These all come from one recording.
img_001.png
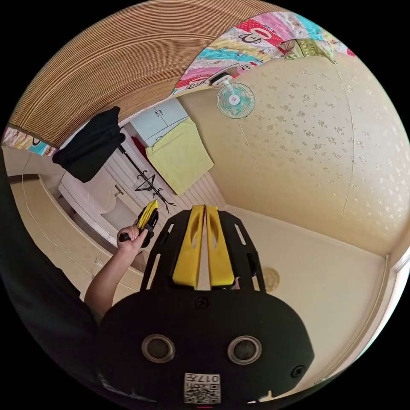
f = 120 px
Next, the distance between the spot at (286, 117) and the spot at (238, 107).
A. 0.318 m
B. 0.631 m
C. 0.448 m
B
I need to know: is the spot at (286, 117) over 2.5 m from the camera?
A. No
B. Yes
A
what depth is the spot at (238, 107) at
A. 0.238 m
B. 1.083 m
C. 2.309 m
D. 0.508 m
B
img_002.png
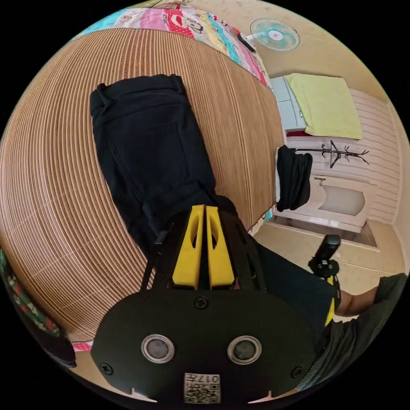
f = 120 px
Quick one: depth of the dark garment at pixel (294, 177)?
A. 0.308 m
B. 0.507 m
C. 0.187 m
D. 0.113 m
B
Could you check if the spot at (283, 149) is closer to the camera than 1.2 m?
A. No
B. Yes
B
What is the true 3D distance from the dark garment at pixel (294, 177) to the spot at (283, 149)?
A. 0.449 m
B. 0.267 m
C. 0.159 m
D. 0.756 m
C
